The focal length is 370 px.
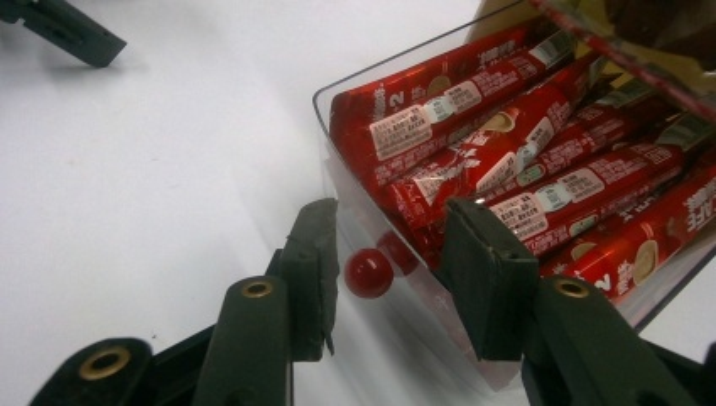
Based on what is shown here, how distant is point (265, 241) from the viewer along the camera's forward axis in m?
0.172

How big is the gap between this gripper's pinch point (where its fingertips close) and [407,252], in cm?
1.1

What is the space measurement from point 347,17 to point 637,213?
274 millimetres

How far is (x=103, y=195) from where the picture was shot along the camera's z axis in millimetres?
170

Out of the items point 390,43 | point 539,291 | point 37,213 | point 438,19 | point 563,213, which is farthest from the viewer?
point 438,19

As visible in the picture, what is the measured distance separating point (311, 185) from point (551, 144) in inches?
4.52

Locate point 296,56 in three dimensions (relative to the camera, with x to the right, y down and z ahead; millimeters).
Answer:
(-44, -105, 263)

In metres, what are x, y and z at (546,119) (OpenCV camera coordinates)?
(0.064, -0.028, 0.123)

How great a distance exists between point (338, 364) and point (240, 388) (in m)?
0.105

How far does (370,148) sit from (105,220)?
0.127m

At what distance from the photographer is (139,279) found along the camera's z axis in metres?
0.150

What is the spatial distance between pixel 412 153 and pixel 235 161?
11.1 centimetres

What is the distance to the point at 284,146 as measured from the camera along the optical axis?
20.9cm

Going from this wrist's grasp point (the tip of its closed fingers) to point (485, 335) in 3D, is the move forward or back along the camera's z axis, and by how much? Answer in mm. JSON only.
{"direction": "back", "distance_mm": 37}

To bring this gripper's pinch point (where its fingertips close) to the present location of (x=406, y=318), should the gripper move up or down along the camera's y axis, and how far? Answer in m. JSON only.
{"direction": "down", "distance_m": 0.044}

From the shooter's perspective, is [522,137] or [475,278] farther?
[522,137]

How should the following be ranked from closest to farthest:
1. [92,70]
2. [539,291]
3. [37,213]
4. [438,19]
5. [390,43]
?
[539,291]
[37,213]
[92,70]
[390,43]
[438,19]

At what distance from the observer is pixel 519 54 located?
0.154m

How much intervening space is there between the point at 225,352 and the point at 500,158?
0.091 metres

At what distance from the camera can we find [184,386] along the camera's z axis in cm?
6.2

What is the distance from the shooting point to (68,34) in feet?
0.650

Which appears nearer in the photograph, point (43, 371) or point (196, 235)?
point (43, 371)

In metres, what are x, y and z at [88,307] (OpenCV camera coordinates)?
(-0.104, 0.040, 0.141)

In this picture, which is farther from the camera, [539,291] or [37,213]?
[37,213]

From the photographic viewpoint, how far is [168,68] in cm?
23.2

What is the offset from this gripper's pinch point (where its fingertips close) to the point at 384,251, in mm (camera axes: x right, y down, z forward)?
(0, 10, 11)

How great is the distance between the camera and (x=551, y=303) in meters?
0.065
